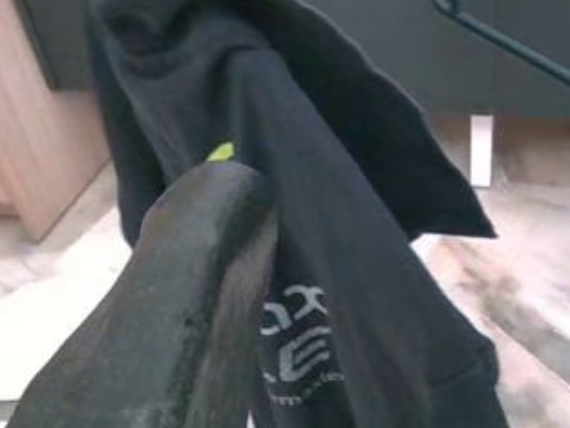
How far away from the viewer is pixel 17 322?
1219 mm

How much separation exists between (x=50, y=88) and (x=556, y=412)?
37.95 inches

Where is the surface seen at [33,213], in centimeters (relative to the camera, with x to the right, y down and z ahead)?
(-42.2, -0.3, 129.6)

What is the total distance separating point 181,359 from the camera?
0.07 meters

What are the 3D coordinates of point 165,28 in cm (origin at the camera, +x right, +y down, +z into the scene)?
(-4.8, -7.5, 30.0)

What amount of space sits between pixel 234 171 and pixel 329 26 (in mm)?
220

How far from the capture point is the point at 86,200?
4.600 ft

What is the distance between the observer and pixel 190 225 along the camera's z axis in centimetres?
8.2

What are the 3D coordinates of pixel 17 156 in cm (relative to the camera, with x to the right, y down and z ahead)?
(-44.3, -9.8, 127.3)

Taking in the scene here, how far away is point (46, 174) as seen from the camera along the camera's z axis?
132.9 cm

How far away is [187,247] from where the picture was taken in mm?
77

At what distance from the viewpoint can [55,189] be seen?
134.1 cm

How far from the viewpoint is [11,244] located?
1.35m

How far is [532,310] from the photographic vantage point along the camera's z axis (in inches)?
40.22
